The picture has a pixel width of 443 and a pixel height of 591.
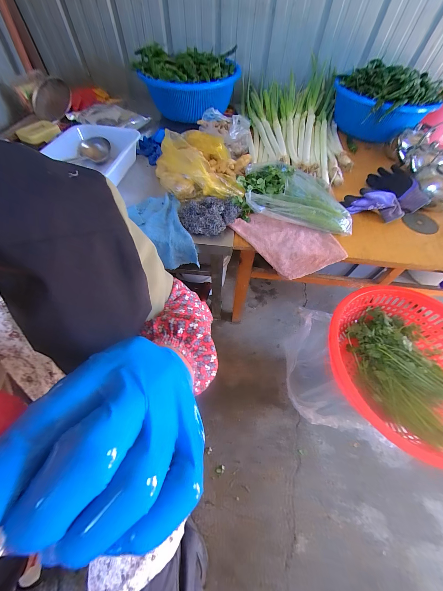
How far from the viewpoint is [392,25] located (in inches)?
35.31

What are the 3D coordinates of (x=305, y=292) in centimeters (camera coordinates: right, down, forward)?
(44.2, -1.8, 115.1)

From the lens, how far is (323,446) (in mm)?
785

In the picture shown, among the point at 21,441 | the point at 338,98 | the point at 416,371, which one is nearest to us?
the point at 21,441

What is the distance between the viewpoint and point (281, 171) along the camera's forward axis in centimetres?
64.7

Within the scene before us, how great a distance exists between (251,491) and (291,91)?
146.8cm

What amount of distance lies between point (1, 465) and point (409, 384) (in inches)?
31.01

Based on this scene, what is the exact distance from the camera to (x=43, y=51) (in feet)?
3.641

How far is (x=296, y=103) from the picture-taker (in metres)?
0.937

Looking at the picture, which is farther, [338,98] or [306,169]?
[338,98]

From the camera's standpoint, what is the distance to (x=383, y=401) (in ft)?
1.867

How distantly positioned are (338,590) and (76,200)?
1135 millimetres

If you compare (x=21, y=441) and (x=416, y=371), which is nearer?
(x=21, y=441)

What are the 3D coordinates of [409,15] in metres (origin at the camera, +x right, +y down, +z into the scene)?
(0.750, -1.119, 0.869)

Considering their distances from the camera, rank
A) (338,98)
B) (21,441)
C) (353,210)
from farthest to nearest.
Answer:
(338,98) > (353,210) > (21,441)

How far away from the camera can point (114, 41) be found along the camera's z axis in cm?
113.8

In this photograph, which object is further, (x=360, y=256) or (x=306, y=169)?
(x=306, y=169)

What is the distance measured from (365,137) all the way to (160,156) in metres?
0.839

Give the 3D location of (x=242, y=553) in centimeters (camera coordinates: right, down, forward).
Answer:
(6.2, 77.1, 65.0)

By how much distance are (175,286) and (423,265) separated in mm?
678

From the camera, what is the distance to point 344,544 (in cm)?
67.2

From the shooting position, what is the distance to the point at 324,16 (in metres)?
0.849

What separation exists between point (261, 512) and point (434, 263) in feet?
2.977
